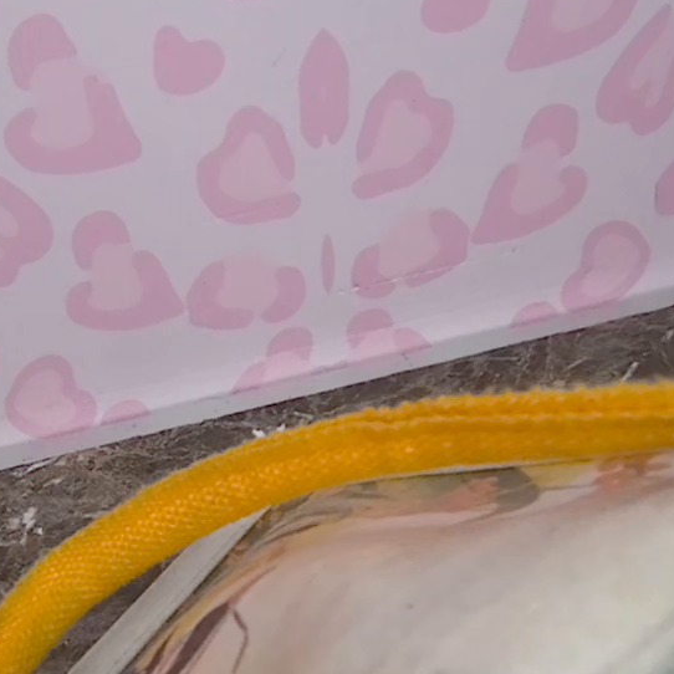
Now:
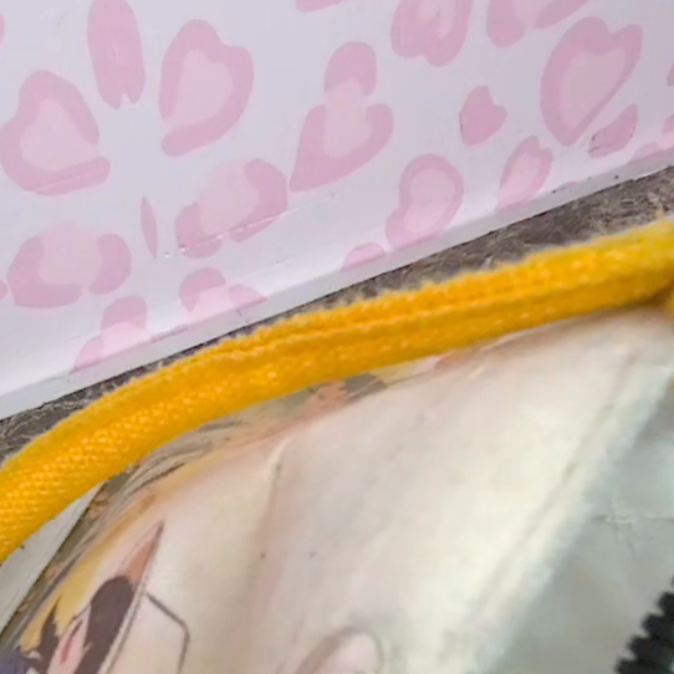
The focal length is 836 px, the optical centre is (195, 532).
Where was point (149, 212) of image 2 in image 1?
[330, 249]
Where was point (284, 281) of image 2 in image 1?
[450, 330]
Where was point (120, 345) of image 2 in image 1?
[281, 373]
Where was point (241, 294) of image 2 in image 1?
[407, 338]
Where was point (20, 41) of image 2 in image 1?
[236, 78]
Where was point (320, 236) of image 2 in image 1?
[493, 290]
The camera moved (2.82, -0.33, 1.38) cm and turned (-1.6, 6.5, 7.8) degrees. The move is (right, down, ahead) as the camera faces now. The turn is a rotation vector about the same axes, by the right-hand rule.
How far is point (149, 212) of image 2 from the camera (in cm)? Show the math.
In image 1: (330, 249)
Lens distortion: small, but non-square pixels can throw off triangulation
Estimated depth ≈ 50.2 cm
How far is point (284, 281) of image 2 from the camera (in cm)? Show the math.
In image 1: (450, 330)
Lens distortion: small, but non-square pixels can throw off triangulation
Estimated depth ≈ 56.8 cm
